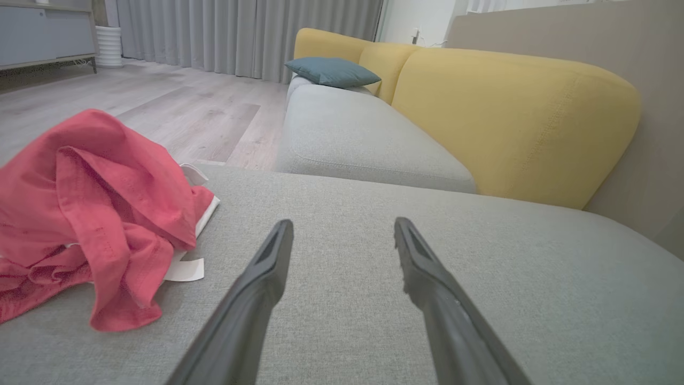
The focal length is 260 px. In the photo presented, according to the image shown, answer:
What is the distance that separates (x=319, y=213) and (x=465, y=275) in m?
0.194

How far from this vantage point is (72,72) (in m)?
2.094

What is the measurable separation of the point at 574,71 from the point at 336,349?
0.804m

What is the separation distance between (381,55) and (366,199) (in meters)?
1.869

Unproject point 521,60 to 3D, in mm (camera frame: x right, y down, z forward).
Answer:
(532, -425, 749)

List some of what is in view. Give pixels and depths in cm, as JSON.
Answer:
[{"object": "garment", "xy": [91, 214], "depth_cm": 18.8}, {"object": "teal pillow", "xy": [331, 71], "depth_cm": 159.1}]

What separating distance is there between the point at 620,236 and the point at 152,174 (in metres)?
0.787

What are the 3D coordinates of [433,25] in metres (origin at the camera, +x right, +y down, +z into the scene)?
(0.656, -1.278, 1.830)

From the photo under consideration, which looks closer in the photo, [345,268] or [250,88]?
[345,268]

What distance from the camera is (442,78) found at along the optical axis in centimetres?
107.8

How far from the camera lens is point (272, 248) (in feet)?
0.289

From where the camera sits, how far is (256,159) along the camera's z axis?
1346mm

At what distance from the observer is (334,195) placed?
41.2 centimetres

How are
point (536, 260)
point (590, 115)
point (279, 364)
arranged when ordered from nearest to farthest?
point (279, 364), point (536, 260), point (590, 115)

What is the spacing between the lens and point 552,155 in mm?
642

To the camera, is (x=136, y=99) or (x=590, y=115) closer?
(x=590, y=115)

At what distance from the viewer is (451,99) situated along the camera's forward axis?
99.3 centimetres

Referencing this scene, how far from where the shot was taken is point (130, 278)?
0.619 feet
